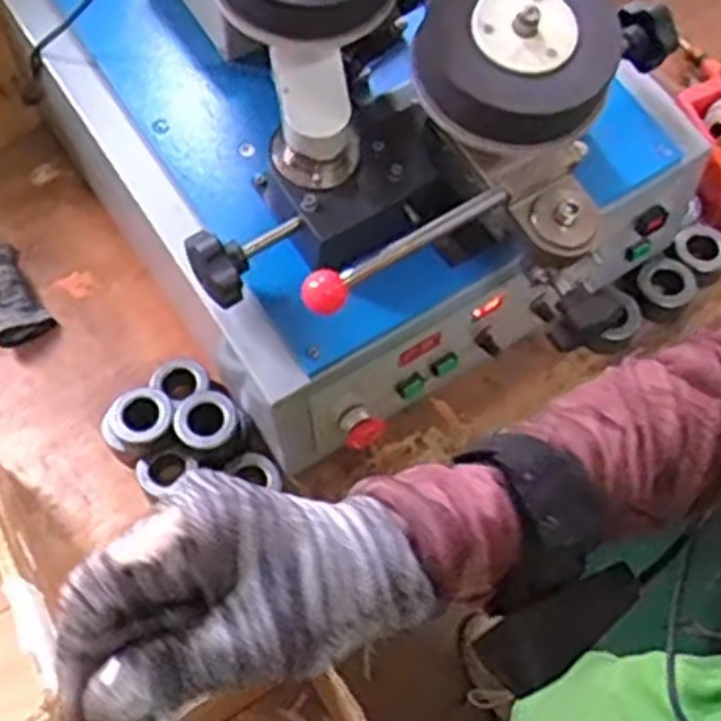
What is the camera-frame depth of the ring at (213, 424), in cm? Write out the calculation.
Edge pixels: (172, 424), (245, 424)
Real span parallel to the image plane ≈ 7.1 cm
Span in the image = 245 - 172 = 73 px
Focal length ≈ 900 px
Distance = focal length · real span / span in the image = 900 · 7.1 / 73 = 87.5 cm
